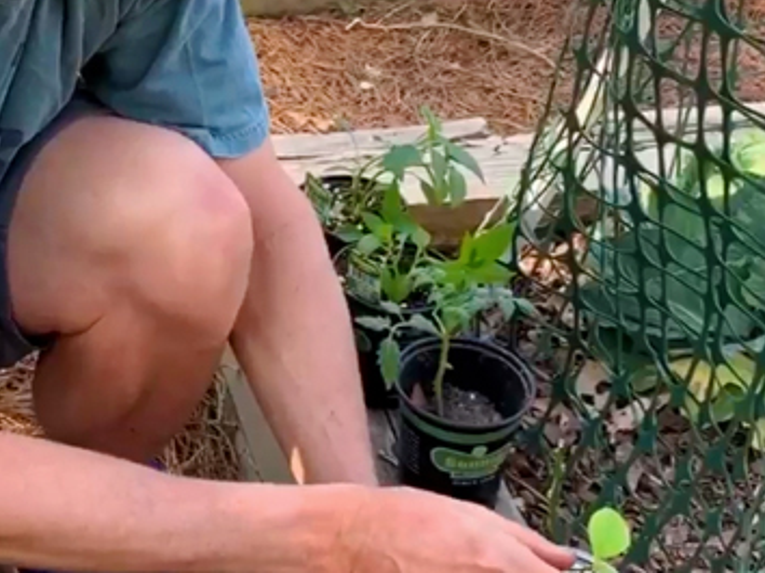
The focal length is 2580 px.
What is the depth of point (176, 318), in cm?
178.9
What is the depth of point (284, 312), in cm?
183.7
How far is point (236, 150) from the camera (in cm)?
184.9
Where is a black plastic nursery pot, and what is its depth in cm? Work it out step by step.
Pixel: (450, 435)
Opposite edges: (446, 494), (476, 340)
Size in the image = sqrt((476 - 446)^2 + (494 - 340)^2) = 157 px
True size: about 11.6 cm
Depth = focal length * true size / size in the image = 2580 * 11.6 / 157 = 190.6 cm
